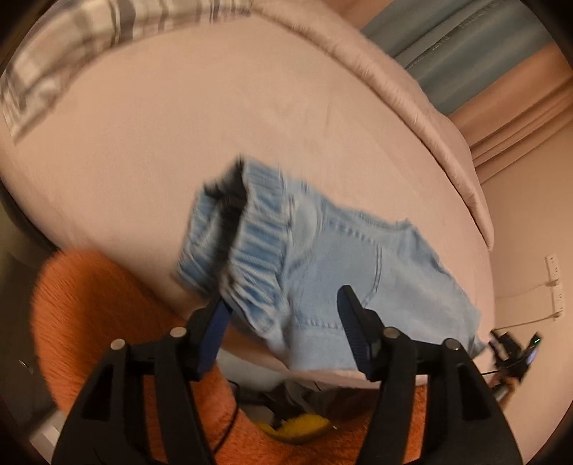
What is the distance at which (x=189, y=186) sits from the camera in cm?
16.8

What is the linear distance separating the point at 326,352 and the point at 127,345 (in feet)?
0.529

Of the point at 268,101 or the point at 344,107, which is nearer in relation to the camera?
the point at 268,101

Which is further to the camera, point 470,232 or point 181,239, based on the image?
point 470,232

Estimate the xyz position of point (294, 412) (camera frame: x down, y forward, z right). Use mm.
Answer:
(435, 404, 20)

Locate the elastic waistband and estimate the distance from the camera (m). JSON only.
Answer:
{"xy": [251, 243], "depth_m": 0.133}

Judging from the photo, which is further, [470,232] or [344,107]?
[470,232]

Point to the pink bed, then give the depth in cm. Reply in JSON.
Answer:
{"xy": [215, 125], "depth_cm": 20.0}

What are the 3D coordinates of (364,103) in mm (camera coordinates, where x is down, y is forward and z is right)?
(-322, 444, 192)

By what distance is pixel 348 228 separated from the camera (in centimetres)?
21.9

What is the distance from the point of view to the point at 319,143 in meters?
0.274

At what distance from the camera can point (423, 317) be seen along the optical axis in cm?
25.6

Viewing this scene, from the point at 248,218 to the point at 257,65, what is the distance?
12.19 inches

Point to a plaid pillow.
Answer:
[72,54]

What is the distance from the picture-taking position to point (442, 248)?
376mm

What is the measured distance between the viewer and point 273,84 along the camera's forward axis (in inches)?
10.98

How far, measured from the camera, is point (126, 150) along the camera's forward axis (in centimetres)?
14.6

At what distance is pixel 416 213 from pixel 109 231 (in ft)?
1.445

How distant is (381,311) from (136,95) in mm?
366

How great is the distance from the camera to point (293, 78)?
12.51 inches
